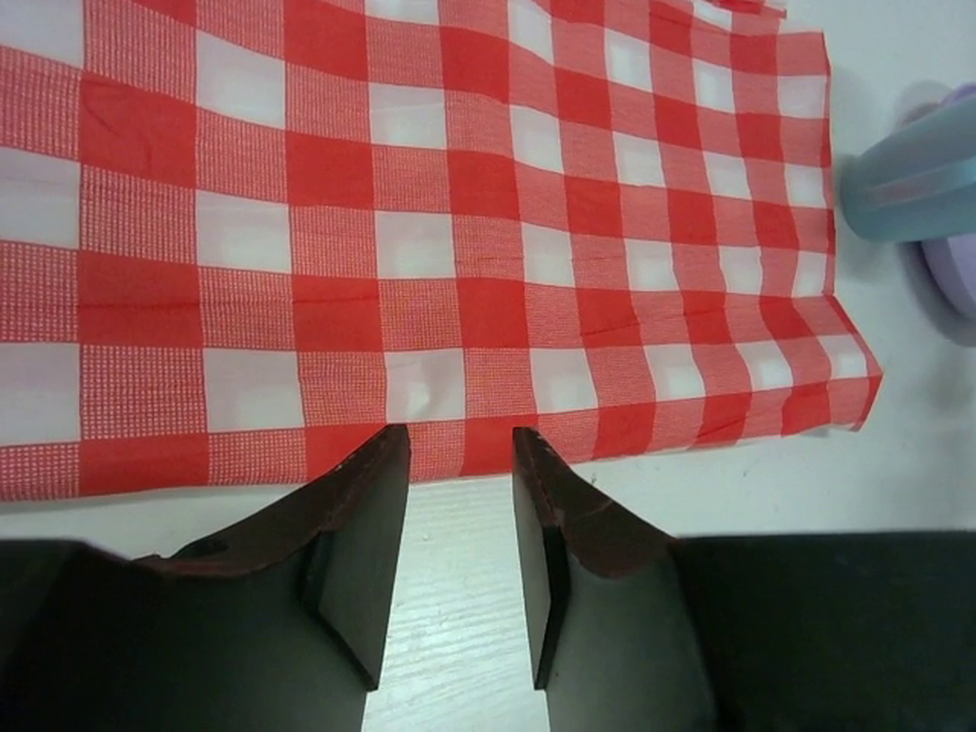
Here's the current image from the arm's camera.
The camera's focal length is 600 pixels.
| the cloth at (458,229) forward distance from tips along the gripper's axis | 11.8 cm |
